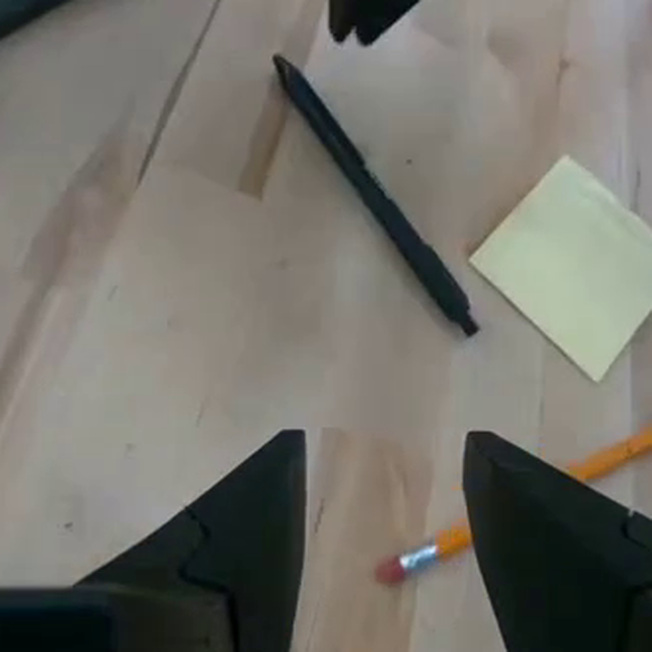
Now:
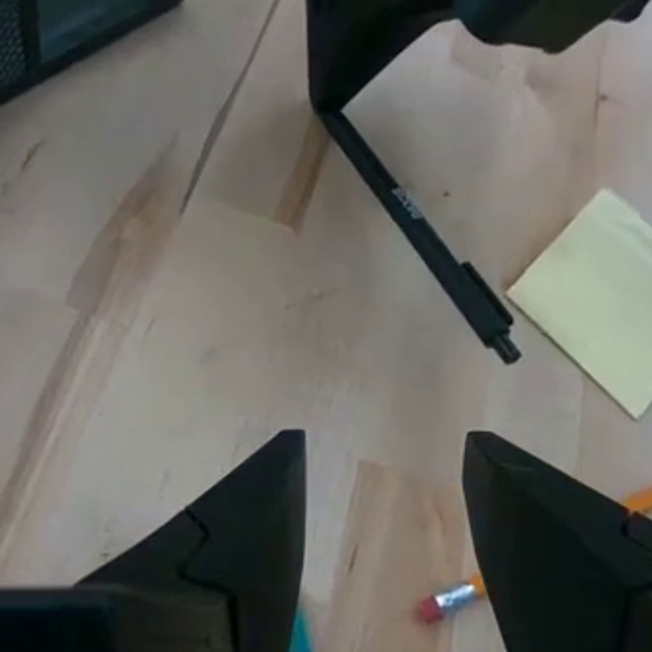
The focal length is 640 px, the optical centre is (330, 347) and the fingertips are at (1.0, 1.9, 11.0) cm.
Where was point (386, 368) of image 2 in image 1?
[349, 336]
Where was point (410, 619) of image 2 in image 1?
[374, 581]
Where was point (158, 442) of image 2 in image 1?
[121, 413]
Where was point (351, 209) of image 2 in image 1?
[312, 177]
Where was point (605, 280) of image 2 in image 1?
[566, 247]
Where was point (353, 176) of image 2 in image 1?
[314, 143]
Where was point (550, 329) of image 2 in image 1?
[512, 296]
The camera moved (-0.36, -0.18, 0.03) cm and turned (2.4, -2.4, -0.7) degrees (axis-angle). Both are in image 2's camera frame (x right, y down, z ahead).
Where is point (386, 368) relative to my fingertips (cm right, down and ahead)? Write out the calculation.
Match in image 1: (349, 336)
Lens distortion: small
With the camera's turn undone = (349, 336) rotated by (-2.4, 2.4, 0.7) degrees = (376, 363)
Parallax in x = 376 - 386 = -10 px
Pixels from centre = 376 - 330 = 46 px
Depth = (focal length · move right - pixels from centre · move ahead) / parallax = (640 · (-0.36) - 46 · 0.03) / (-10) = (-230.4 - 1.38) / (-10) = -231.78 / (-10) = 23.2 cm
Right of the camera = (x - centre x) · depth / focal length = (386 - 330) · 23.2 / 640 = 2.0 cm
Down from the camera = (y - centre y) · depth / focal length = (368 - 347) · 23.2 / 640 = 0.8 cm
From the fingertips = (right, down, depth) - fingertips = (2.0, 0.8, 23.2) - (1.0, 1.9, 11.0) = (1.0, -1.1, 12.2) cm
Between the fingers? no
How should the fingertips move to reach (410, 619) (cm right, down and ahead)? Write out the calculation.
Match in image 1: (374, 581)
Lens distortion: small
With the camera's turn undone = (374, 581) rotated by (-2.4, 2.4, 0.7) degrees = (399, 614)
Parallax in x = 399 - 410 = -11 px
Pixels from centre = 399 - 330 = 69 px
Depth = (focal length · move right - pixels from centre · move ahead) / parallax = (640 · (-0.36) - 69 · 0.03) / (-11) = (-230.4 - 2.07) / (-11) = -232.47 / (-11) = 21.1 cm
Right of the camera = (x - centre x) · depth / focal length = (410 - 330) · 21.1 / 640 = 2.6 cm
Down from the camera = (y - centre y) · depth / focal length = (619 - 347) · 21.1 / 640 = 9.0 cm
From the fingertips = (right, down, depth) - fingertips = (2.6, 9.0, 21.1) - (1.0, 1.9, 11.0) = (1.6, 7.1, 10.1) cm
Between the fingers? no
